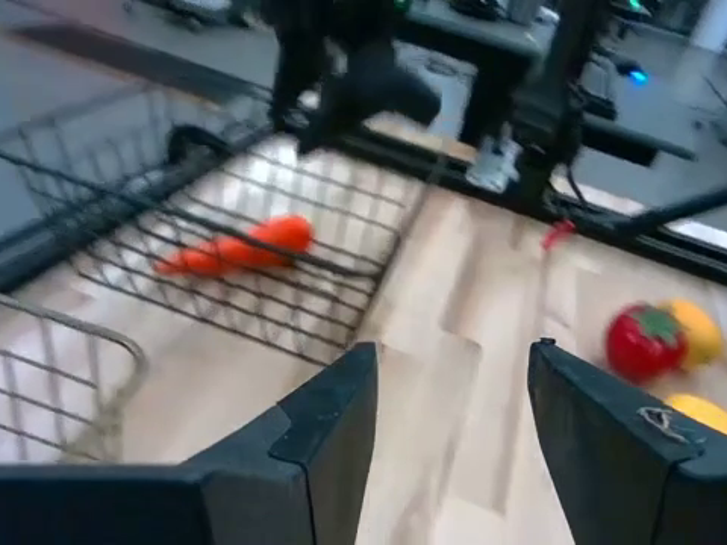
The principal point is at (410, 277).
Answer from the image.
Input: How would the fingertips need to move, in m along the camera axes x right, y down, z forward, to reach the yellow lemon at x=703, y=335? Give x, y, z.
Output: 0.268, 0.036, 0.352
